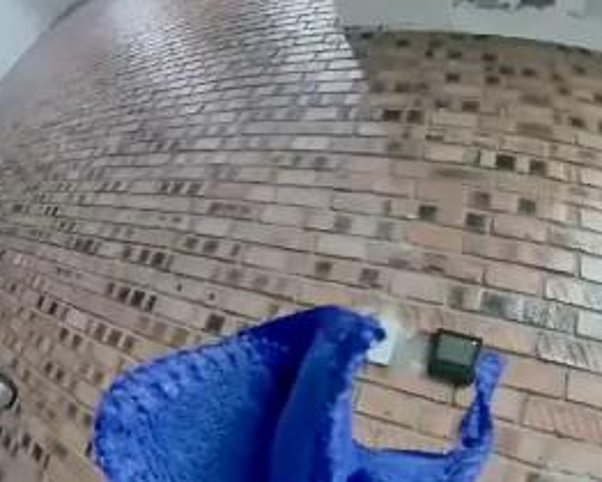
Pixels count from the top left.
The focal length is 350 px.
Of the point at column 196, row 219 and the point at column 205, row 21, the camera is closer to the point at column 196, row 219.
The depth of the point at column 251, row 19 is 159.1 cm.
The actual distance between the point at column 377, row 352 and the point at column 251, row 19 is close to 164.5 cm.
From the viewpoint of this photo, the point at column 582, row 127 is 76.6 cm away.
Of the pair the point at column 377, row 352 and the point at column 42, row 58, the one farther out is the point at column 42, row 58.
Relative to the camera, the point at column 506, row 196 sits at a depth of 73.1 cm.
